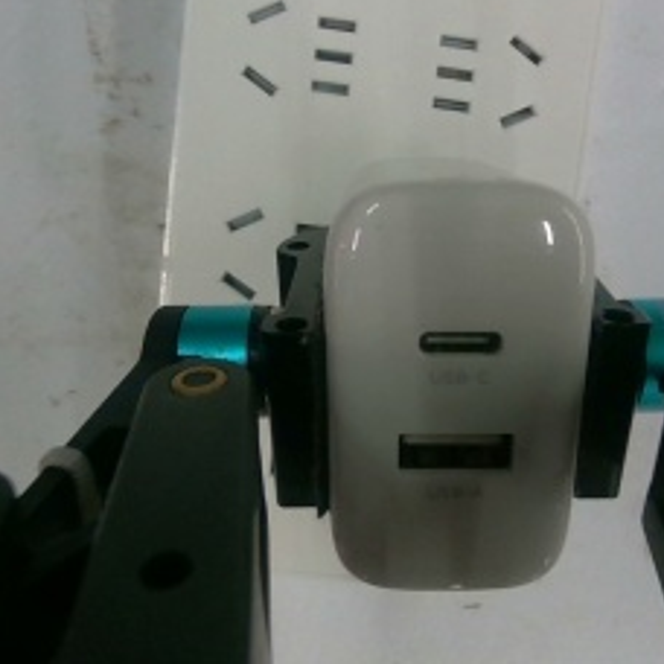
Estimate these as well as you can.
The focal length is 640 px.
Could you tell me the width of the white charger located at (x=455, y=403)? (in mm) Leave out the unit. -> 35
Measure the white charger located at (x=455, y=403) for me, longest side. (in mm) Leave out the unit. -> 59
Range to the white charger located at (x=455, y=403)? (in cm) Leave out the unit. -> 8.7
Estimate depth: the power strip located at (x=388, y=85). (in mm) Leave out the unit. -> 130
